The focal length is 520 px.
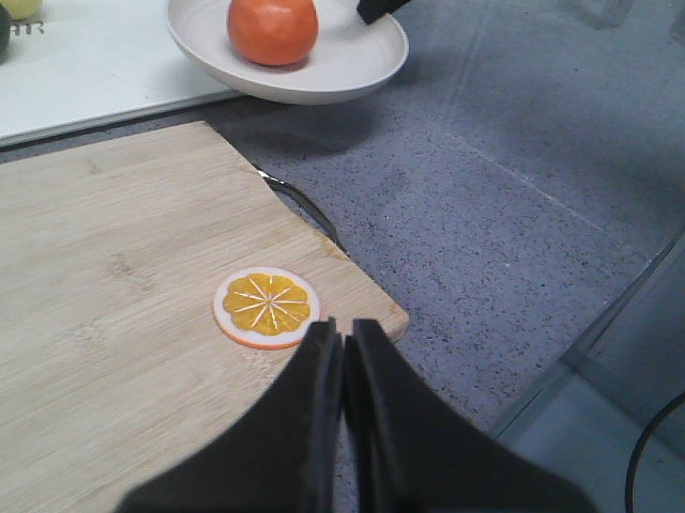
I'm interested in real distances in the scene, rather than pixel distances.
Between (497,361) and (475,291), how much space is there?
0.055m

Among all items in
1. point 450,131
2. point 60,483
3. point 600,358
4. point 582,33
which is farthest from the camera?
point 600,358

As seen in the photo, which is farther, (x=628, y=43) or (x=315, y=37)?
(x=628, y=43)

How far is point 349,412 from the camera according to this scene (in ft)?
0.361

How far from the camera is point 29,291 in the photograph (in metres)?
0.277

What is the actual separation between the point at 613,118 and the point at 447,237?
1.144 feet

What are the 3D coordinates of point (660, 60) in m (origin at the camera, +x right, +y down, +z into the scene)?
(0.486, -0.264, 0.809)

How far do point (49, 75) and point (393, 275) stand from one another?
1.137 ft

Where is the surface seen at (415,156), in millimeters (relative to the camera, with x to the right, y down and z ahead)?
(65, -68, 471)

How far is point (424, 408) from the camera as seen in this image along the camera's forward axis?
81 mm

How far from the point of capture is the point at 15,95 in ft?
1.396

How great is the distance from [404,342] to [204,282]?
4.80 inches

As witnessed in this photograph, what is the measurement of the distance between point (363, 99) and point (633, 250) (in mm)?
283

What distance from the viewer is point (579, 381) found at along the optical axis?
1.382 metres

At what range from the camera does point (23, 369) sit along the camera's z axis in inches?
9.64

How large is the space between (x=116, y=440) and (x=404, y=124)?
37.9cm

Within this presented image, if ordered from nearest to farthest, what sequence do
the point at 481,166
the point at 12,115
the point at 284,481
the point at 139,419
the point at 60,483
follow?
the point at 284,481 → the point at 60,483 → the point at 139,419 → the point at 12,115 → the point at 481,166

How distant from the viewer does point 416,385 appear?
0.090m

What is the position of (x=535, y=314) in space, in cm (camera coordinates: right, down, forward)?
(12.8, 5.4, 35.0)

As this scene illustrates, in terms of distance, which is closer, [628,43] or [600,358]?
[628,43]

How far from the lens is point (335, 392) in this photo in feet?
0.334

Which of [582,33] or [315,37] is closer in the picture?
[315,37]

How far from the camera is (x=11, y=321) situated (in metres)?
0.262
